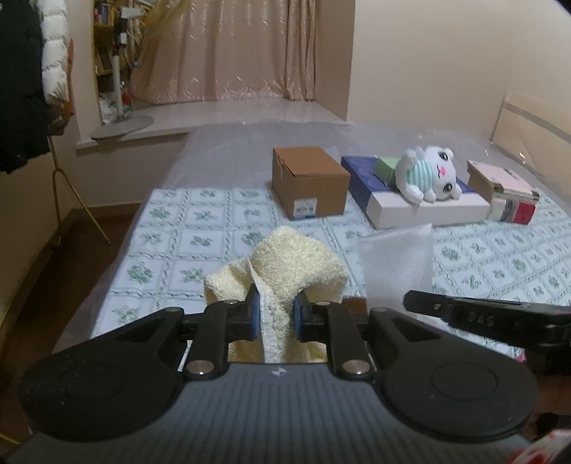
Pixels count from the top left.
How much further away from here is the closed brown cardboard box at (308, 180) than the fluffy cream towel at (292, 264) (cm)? 35.6
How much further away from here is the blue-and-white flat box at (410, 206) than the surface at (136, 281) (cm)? 13.3
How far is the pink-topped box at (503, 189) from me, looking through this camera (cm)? 53.2
